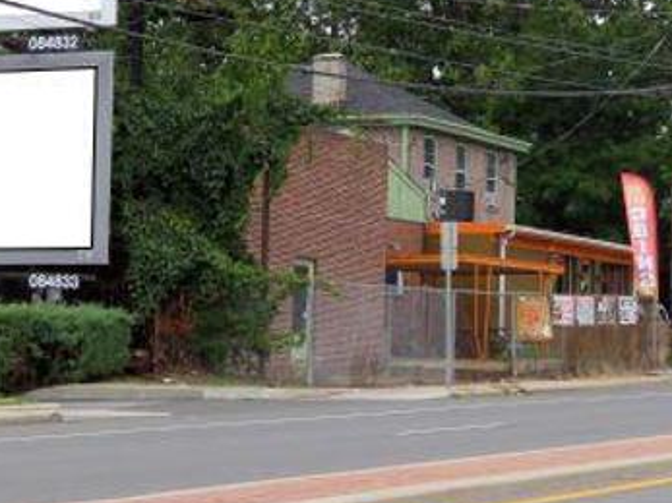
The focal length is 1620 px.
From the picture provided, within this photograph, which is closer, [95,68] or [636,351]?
[95,68]

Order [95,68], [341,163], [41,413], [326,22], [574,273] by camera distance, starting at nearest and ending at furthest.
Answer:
[41,413] < [95,68] < [341,163] < [574,273] < [326,22]

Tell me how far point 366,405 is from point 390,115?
19214 millimetres

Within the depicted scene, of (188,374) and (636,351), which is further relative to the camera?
(636,351)

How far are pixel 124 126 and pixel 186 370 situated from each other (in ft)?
16.0

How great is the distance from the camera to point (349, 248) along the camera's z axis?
1477 inches

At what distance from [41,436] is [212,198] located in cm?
1267

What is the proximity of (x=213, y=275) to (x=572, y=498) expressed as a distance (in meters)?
18.1

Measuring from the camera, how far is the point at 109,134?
30.0 m

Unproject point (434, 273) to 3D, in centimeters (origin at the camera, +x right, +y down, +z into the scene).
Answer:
(256, 57, 4232)

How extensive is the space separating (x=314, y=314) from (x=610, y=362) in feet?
30.7

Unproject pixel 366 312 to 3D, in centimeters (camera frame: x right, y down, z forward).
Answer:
(61, 121, 3247)

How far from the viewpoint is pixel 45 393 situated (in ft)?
90.4

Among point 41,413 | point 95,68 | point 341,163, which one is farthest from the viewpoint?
point 341,163

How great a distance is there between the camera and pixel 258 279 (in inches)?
1205

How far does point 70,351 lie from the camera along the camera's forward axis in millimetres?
28127

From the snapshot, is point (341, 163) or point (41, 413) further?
point (341, 163)

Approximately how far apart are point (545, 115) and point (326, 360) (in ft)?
93.2

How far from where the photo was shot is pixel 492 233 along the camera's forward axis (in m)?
43.3

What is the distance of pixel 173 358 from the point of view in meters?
30.7

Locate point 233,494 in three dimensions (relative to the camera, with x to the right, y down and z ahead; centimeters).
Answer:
(-75, 176, 1182)

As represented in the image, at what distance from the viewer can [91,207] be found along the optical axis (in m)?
29.9

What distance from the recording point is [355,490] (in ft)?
39.4
